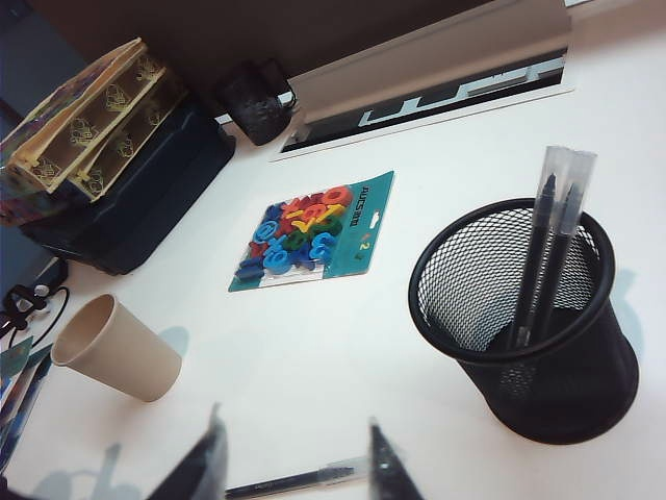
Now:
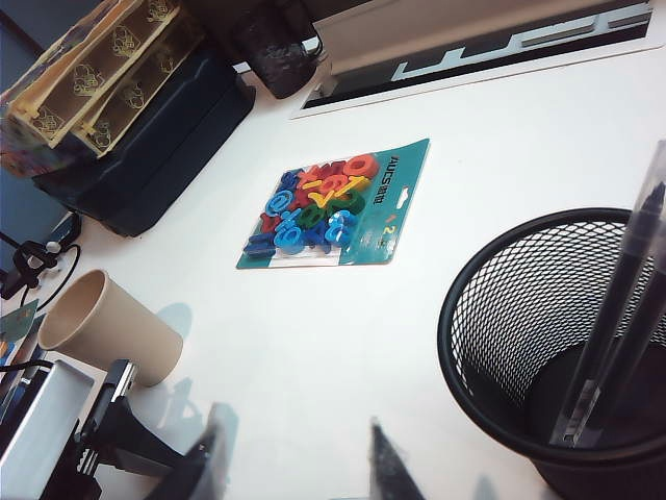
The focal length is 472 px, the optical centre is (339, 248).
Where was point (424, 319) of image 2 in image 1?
[398, 314]
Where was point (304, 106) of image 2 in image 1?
[282, 151]
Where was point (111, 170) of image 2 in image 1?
[106, 211]
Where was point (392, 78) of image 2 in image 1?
[359, 124]
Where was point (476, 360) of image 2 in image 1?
[438, 320]
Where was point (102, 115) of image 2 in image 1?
[95, 163]
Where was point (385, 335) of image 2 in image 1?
[366, 331]
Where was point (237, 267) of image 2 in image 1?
[229, 290]
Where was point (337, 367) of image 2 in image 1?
[327, 361]
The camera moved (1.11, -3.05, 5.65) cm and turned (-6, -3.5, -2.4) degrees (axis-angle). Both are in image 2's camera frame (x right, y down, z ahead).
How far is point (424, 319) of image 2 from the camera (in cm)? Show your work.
In image 1: (398, 314)
Lens distortion: small
Corrected for the turn = (398, 314) rotated by (6, 3.5, 2.4) degrees = (425, 268)
Shift in y = 268 − 319 = -51 px
Pixels from centre = 268 − 248 = 20 px
Depth = (focal length × move down − pixels from centre × move ahead) / shift = (472 × (-3.05) − 20 × 5.65) / (-51) = (-1439.6 − 113) / (-51) = -1552.6 / (-51) = 30.4 cm
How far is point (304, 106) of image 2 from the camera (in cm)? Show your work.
In image 1: (282, 151)
Lens distortion: small
Corrected for the turn = (282, 151) rotated by (6, 3.5, 2.4) degrees = (315, 97)
Shift in x = 315 − 304 = 11 px
Pixels from centre = 315 − 339 = -24 px
Depth = (focal length × move right − pixels from centre × move ahead) / shift = (472 × 1.11 − (-24) × 5.65) / 11 = (523.92 − (-135.6)) / 11 = 659.52 / 11 = 60.0 cm
